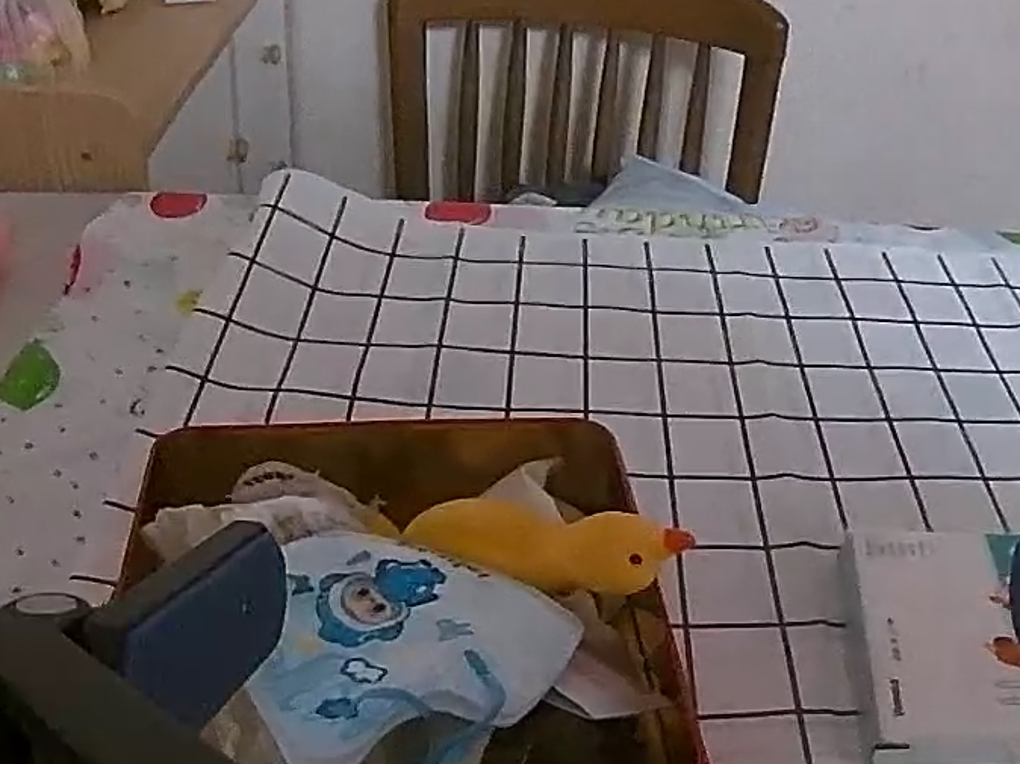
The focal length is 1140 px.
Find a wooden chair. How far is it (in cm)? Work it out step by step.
Pixel: (587, 68)
Endpoints: (382, 75), (780, 82)
Size in the image = √((780 - 382)² + (82 - 75)²) = 398 px
Actual size ≈ 45.2 cm
Distance from the camera = focal length · actual size / size in the image = 1140 · 45.2 / 398 = 129.5 cm
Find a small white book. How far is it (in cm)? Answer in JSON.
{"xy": [942, 645], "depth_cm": 39.9}
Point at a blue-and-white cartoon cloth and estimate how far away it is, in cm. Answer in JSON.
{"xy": [389, 645], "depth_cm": 31.0}
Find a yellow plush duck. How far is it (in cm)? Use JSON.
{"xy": [557, 546], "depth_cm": 36.5}
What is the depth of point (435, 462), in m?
0.440
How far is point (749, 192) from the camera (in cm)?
127.4
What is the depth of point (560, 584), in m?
0.363
